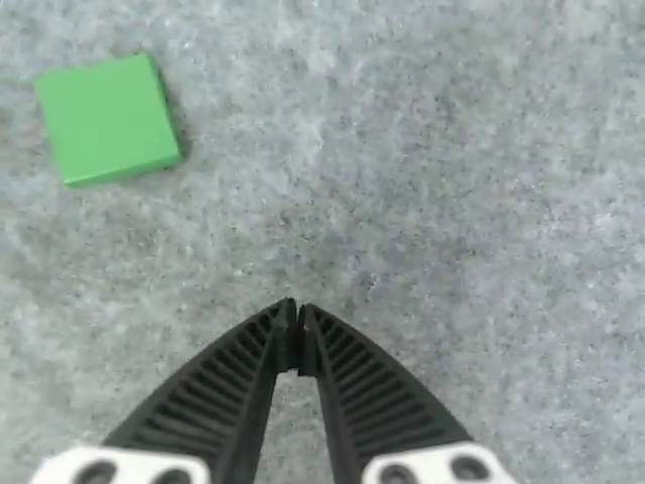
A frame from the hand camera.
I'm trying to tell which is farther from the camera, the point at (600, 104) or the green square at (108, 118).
the point at (600, 104)
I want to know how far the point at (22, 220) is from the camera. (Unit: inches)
about 5.7 inches
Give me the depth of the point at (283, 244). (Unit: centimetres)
about 15.1 centimetres
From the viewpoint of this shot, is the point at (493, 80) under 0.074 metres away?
no
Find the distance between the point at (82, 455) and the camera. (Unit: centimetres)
about 7.3 centimetres
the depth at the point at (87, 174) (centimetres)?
about 13.9 centimetres
